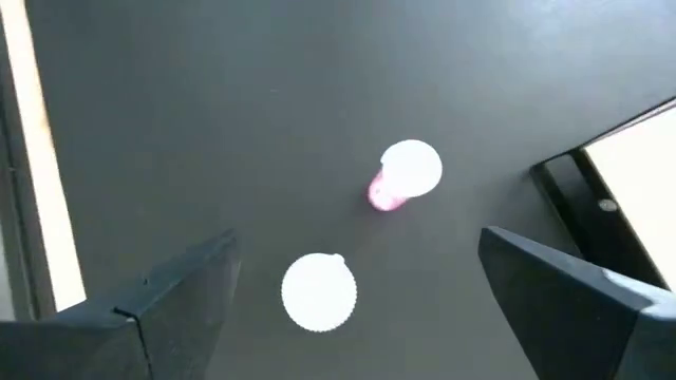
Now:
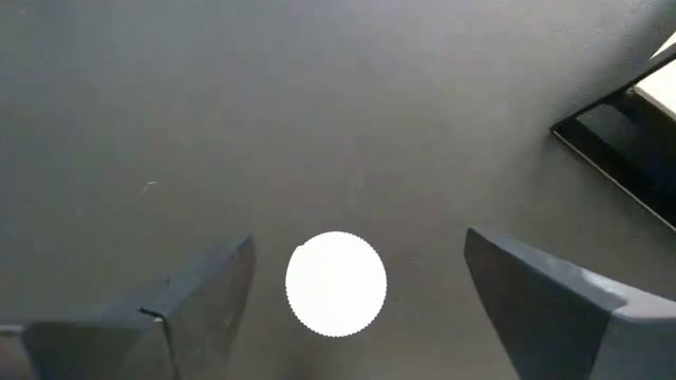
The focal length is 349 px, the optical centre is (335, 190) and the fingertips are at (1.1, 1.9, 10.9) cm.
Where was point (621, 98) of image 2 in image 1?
[577, 154]
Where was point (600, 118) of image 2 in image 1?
[561, 166]
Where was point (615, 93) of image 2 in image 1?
[575, 148]
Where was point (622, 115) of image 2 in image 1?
[576, 167]
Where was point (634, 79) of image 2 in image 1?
[587, 141]
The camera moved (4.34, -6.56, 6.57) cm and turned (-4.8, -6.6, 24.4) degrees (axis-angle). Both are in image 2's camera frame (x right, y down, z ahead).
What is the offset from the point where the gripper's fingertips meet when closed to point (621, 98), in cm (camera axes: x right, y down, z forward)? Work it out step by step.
Match in image 1: (577, 154)
Lens distortion: small
Without the rotation = (577, 154) rotated by (4.8, 6.6, -24.4) degrees = (599, 2)
Disparity in y = 2 - 98 = -96 px
Pixels from centre = 2 - 190 = -188 px
Depth = (focal length · move down - pixels from centre · move ahead) / disparity = (349 · (-6.56) - (-188) · 6.57) / (-96) = (-2289.44 - (-1235.16)) / (-96) = -1054.28 / (-96) = 11.0 cm
Right of the camera ≈ 9.2 cm
Down from the camera ≈ -2.9 cm
From the fingertips = (right, down, depth) - fingertips = (9.2, -2.9, 11.0) - (1.1, 1.9, 10.9) = (8.1, -4.8, 0.1) cm
Would closing now pinch that exact spot? no
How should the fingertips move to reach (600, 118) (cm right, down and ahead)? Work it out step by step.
Match in image 1: (561, 166)
Lens distortion: small
Without the rotation = (561, 166) rotated by (4.8, 6.6, -24.4) degrees = (587, 23)
Disparity in y = 23 - 118 = -95 px
Pixels from centre = 23 - 190 = -167 px
Depth = (focal length · move down - pixels from centre · move ahead) / disparity = (349 · (-6.56) - (-167) · 6.57) / (-95) = (-2289.44 - (-1097.19)) / (-95) = -1192.25 / (-95) = 12.6 cm
Right of the camera ≈ 9.8 cm
Down from the camera ≈ -2.6 cm
From the fingertips = (right, down, depth) - fingertips = (9.8, -2.6, 12.6) - (1.1, 1.9, 10.9) = (8.7, -4.5, 1.7) cm
Would closing now pinch that exact spot? no
